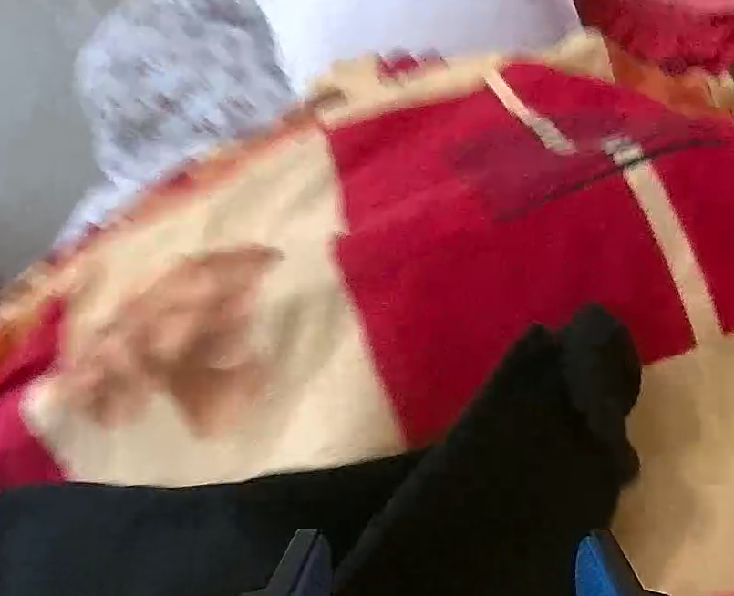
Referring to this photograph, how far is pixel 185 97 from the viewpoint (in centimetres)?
83.7

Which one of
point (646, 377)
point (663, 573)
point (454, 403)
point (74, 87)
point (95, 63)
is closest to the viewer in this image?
point (663, 573)

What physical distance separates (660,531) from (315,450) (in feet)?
0.49

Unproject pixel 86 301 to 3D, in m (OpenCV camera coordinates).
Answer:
(-0.240, -0.007, 0.441)

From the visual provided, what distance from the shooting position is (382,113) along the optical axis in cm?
41.8

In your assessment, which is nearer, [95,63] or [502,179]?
[502,179]

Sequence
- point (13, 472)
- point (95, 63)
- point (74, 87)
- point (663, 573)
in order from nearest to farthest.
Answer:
point (663, 573) → point (13, 472) → point (95, 63) → point (74, 87)

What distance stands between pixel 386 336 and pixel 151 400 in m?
0.15

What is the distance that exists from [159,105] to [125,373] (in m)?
0.69

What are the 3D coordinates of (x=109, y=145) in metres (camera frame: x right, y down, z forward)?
(-0.465, -0.290, 0.921)

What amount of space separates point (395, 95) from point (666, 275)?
29.4 cm

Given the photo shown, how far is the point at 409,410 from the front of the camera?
231 mm

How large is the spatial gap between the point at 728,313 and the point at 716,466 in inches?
2.36

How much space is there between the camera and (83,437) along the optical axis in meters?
0.33

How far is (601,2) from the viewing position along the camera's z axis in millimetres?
616

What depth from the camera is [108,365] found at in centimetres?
32.1

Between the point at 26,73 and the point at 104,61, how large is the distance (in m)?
0.46

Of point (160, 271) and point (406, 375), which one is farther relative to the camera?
point (160, 271)

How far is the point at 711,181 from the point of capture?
0.633 ft

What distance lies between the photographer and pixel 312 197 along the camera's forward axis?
387mm

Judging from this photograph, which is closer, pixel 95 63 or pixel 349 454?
pixel 349 454

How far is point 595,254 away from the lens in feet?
0.69

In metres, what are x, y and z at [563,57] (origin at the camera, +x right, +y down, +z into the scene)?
(0.140, -0.189, 0.384)
